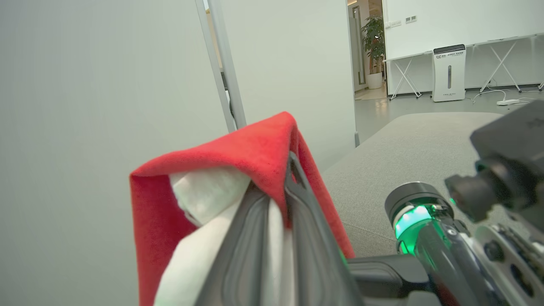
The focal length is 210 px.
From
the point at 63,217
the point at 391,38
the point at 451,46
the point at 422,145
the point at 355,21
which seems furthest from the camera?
the point at 355,21

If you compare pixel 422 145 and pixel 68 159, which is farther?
pixel 422 145

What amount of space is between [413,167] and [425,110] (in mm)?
2516

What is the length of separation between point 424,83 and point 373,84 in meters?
1.49

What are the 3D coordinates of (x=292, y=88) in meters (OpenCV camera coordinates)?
(0.089, -0.257, 0.908)

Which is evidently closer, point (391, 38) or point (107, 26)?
point (107, 26)

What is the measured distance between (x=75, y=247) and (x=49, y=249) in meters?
0.04

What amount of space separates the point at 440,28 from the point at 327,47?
2.66 meters

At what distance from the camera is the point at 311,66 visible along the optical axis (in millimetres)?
995

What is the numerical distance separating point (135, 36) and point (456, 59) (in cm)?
315.5

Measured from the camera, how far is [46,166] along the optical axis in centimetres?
39.8

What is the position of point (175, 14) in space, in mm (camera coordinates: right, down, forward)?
(-260, -359, 550)

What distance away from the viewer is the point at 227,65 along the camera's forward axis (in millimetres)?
672

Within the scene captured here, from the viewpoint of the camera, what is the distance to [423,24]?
274.3 cm

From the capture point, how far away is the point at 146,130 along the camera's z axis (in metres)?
0.53

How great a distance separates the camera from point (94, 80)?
1.457ft

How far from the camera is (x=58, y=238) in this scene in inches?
16.31

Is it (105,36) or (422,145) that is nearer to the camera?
(105,36)

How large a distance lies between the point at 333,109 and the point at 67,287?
1.20 meters

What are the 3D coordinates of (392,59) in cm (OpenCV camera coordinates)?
(185.3, -135.4, 316.4)

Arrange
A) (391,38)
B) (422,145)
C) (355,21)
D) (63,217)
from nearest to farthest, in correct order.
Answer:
1. (63,217)
2. (422,145)
3. (391,38)
4. (355,21)

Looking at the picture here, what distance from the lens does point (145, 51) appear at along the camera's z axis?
51.0cm

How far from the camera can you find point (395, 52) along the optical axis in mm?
3135
